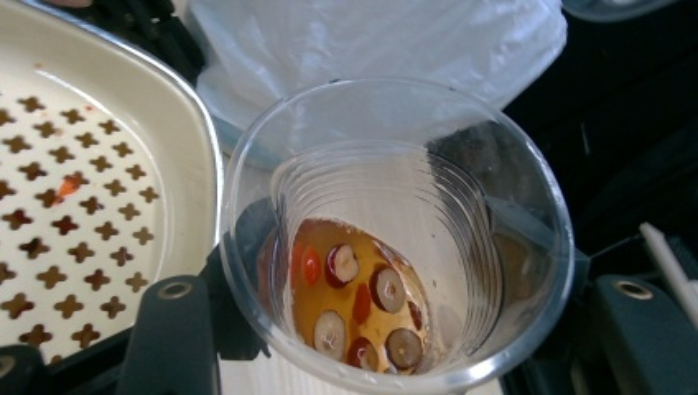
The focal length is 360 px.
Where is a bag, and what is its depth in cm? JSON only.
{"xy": [371, 41], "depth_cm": 19.3}
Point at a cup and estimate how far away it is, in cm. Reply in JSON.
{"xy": [395, 214], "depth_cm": 16.5}
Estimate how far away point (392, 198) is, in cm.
16.6
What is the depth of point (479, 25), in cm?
19.1
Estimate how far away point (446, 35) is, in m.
0.194
